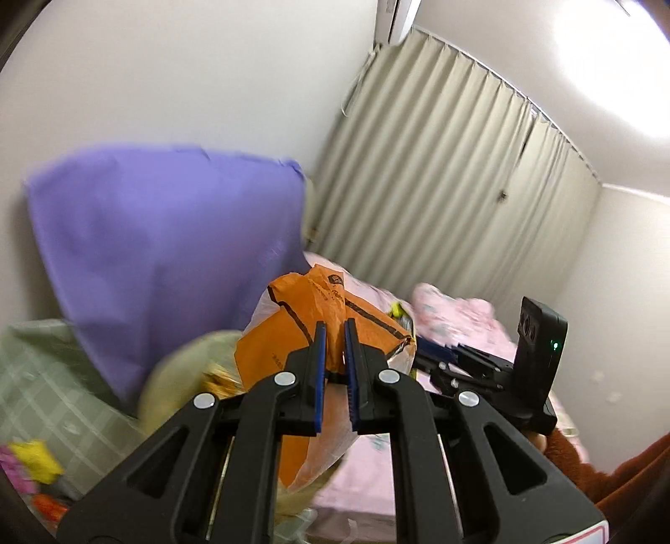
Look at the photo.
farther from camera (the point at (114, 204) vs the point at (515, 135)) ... The point at (515, 135)
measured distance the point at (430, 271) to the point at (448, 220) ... 0.5 m
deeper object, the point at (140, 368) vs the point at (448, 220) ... The point at (448, 220)
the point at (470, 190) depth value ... 1.7 m
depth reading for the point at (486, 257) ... 1.9 m
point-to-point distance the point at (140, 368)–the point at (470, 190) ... 2.1 m
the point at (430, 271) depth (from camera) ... 2.0 m
